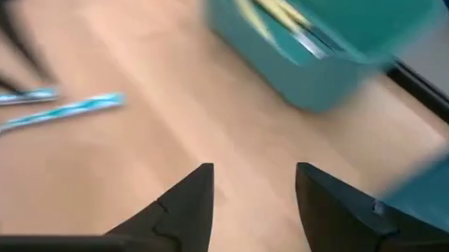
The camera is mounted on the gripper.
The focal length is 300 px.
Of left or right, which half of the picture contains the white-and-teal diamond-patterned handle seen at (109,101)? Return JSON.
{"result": "left"}

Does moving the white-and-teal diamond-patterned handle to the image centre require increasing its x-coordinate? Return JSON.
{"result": "yes"}

